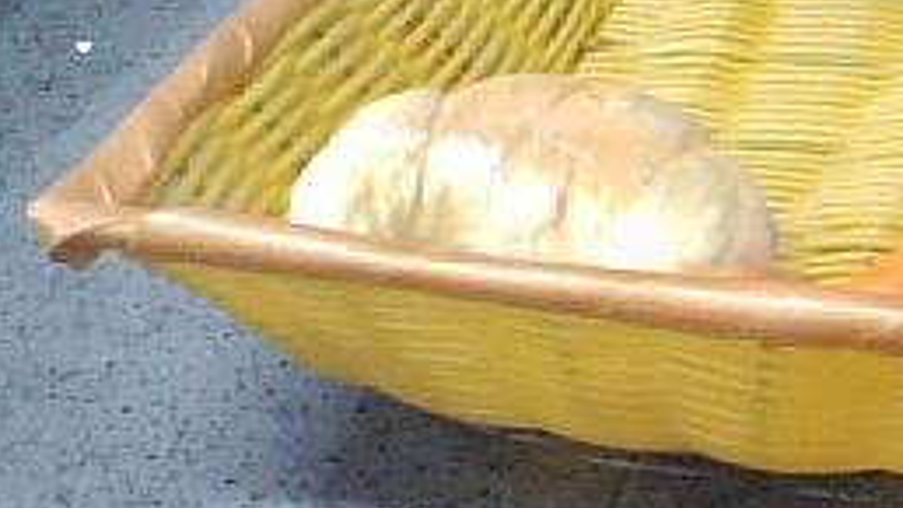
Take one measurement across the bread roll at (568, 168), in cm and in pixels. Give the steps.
True size ≈ 8.7 cm
Edge pixels: (329, 143), (757, 189)
Size in the image = √((757 - 329)² + (189 - 143)²) = 430 px
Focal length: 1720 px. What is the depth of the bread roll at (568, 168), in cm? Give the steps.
Distance from the camera = focal length · true size / size in the image = 1720 · 8.7 / 430 = 34.8 cm
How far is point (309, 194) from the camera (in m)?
0.345
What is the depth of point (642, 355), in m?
0.300
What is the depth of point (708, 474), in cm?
35.5
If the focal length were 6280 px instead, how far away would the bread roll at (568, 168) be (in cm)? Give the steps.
Distance from the camera = focal length · true size / size in the image = 6280 · 8.7 / 430 = 127.1 cm
